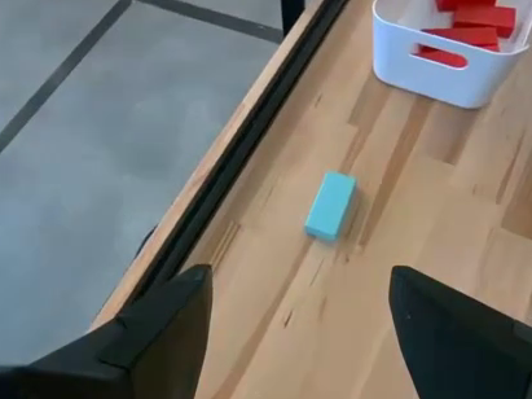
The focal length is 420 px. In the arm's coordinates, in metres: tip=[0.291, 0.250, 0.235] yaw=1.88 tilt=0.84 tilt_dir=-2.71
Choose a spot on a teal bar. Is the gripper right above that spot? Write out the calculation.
Teal bar: at (332, 206)
Spot straight below the gripper: (329, 384)
Error right in the image ≈ 0.012 m
Error up in the image ≈ 0.145 m
Image right, in the arm's axes = (cos(yaw), sin(yaw)) = (cos(1.88), sin(1.88)) = (-0.304, 0.953)
Image up, in the arm's axes = (-sin(yaw), cos(yaw)) = (-0.953, -0.304)
Move = error right × image right + error up × image up = 0.012 × (-0.304, 0.953) + 0.145 × (-0.953, -0.304) = (-0.142, -0.033) m
Goal = tip + move = (0.291, 0.250) + (-0.142, -0.033) = (0.149, 0.217) m
Distance to move = √((-0.142)² + (-0.033)²) = 0.146 m
Lined up (within 0.02 m)? 0.146 ≥ 0.02, so no
